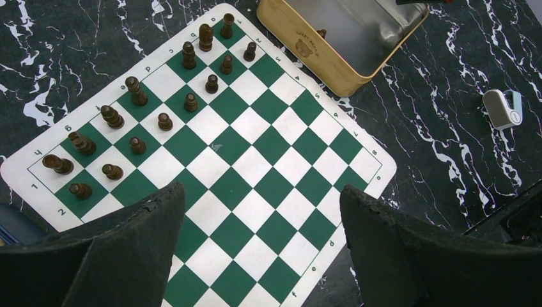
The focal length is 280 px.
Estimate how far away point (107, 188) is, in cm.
29.2
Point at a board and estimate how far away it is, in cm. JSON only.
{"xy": [255, 167], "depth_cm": 33.5}
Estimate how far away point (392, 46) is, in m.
0.430
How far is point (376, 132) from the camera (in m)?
0.390
